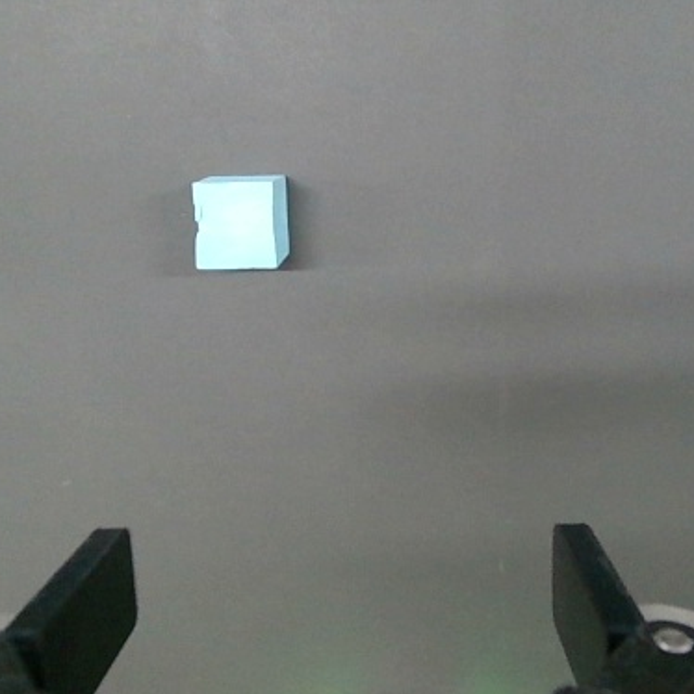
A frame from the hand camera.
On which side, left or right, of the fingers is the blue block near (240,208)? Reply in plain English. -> To reach the blue block near (240,208), the hand has to go left.
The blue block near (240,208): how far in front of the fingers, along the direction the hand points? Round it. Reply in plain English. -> Along the gripper's pointing direction, the blue block near (240,208) lies ahead of the fingertips by 35 centimeters.
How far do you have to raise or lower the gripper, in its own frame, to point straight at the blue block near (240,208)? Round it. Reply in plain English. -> The up/down offset of the blue block near (240,208) from the tool axis, in gripper coordinates, is 10 centimeters up.
